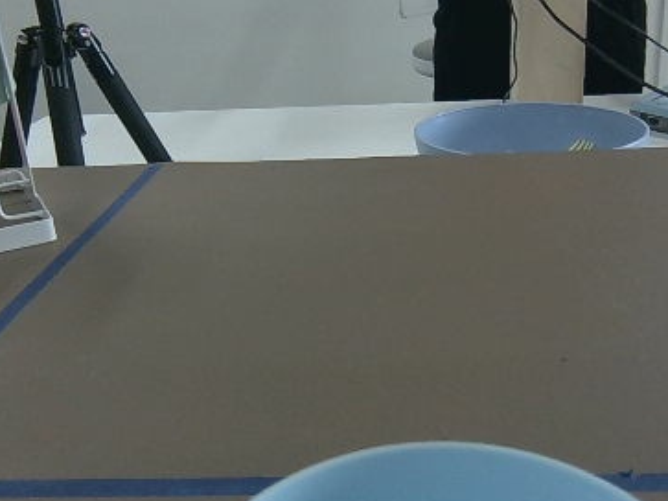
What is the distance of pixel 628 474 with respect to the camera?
11.07 inches

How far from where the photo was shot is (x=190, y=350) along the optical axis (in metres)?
0.387

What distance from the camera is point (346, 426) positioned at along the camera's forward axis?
0.323 metres

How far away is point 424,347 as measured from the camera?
377mm

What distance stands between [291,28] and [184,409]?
7.114 ft

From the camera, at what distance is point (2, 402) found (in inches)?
14.00

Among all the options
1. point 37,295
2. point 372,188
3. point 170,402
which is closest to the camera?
point 170,402

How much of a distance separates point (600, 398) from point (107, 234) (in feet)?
1.079

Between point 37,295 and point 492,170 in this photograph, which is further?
point 492,170

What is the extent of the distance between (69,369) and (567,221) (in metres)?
0.300

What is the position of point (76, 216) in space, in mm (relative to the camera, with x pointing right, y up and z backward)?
(-168, 22, -571)

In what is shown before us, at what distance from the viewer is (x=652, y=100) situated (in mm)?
1128

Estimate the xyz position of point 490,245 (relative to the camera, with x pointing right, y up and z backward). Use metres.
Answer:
(0.090, 0.003, -0.487)

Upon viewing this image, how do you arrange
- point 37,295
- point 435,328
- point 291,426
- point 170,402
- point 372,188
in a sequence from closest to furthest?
1. point 291,426
2. point 170,402
3. point 435,328
4. point 37,295
5. point 372,188

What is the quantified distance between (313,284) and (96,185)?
10.15 inches

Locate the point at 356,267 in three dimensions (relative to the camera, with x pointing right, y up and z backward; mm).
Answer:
(12, -10, -469)

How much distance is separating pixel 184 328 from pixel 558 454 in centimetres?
19.2

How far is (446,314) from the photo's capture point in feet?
1.338

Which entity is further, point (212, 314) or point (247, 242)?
point (247, 242)

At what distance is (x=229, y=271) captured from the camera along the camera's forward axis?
47.4cm

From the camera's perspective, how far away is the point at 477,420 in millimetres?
319

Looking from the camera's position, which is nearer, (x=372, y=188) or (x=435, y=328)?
(x=435, y=328)

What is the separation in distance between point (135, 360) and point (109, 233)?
0.581 feet
